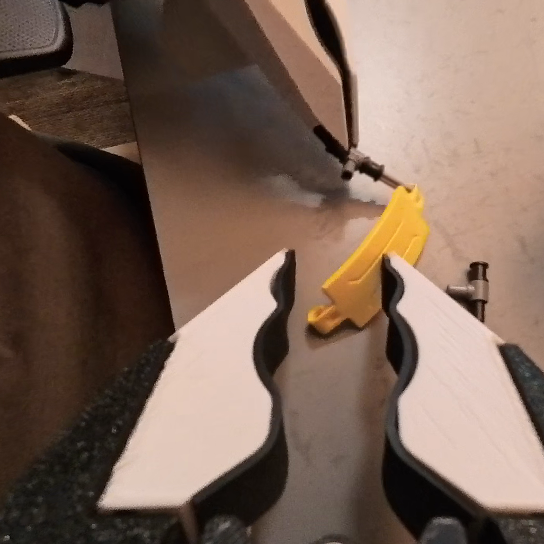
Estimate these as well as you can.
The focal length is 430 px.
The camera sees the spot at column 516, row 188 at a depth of 7 inches.
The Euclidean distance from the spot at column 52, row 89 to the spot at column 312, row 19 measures 45 inches.
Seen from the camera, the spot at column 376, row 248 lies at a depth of 6 inches.
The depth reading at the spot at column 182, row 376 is 3 inches.
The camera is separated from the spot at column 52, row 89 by 45 inches.
